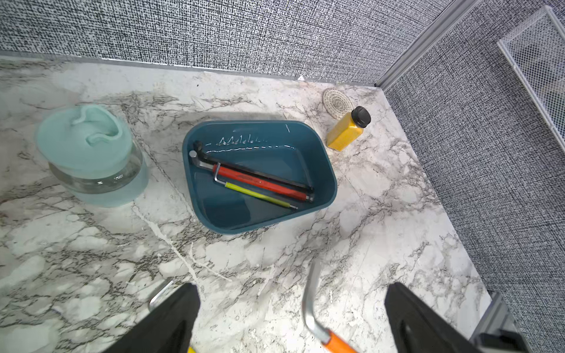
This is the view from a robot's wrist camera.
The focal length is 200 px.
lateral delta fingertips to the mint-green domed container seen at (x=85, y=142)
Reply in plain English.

With respect to the gripper tips, the lateral displacement of the mint-green domed container seen at (x=85, y=142) is 7.3 in to the left.

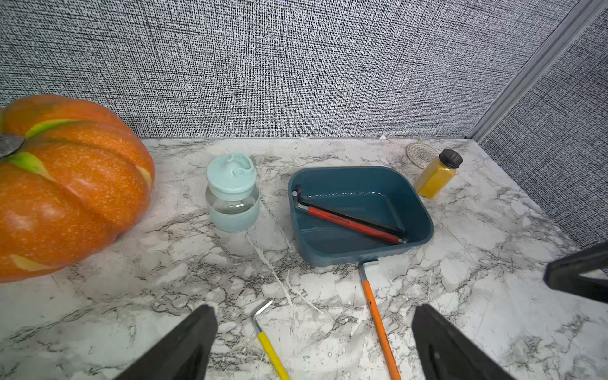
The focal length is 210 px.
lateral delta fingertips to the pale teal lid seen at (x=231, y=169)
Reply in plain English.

With respect to the gripper tips, the lateral displacement of the pale teal lid seen at (x=231, y=169) is 4.2 in to the left.

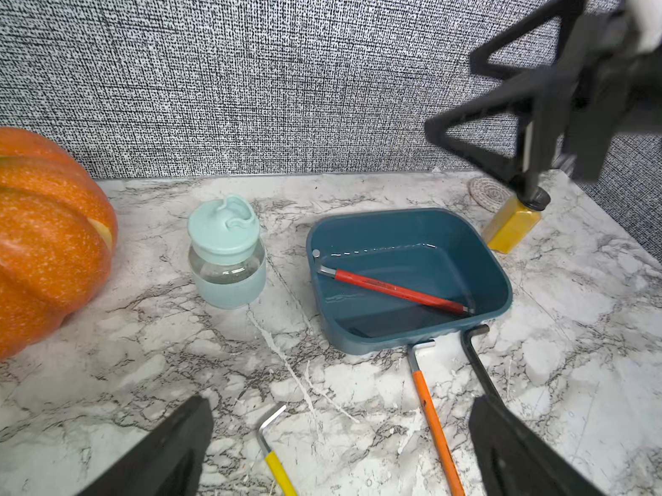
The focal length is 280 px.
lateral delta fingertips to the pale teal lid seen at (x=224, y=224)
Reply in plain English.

With respect to the gripper tips, the lateral displacement of the pale teal lid seen at (x=224, y=224) is 4.1 in to the left.

